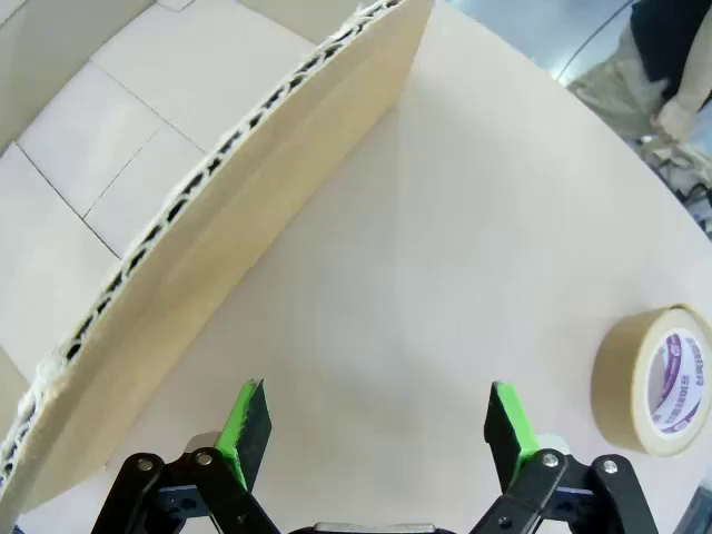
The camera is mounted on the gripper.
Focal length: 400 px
Which would the camera see as farther away: the spot at (213,190) or the spot at (305,265)? Reply in plain English. -> Farther: the spot at (305,265)
As seen in the photo, which lies farther from the camera: the spot at (126,448) or the spot at (488,102)? Reply in plain English. -> Probably the spot at (488,102).
Hey, which is nearer the camera, the spot at (174,384) or the spot at (530,62)? Reply in plain English. -> The closer one is the spot at (174,384).
Guess how far the spot at (636,310) is from the lens. Reply in plain English. -> Estimated at 28.1 cm.
If I drew a straight line from the spot at (305,265) to the spot at (488,102), how long would it be? Reply in plain English. -> Somewhere around 19.6 cm.
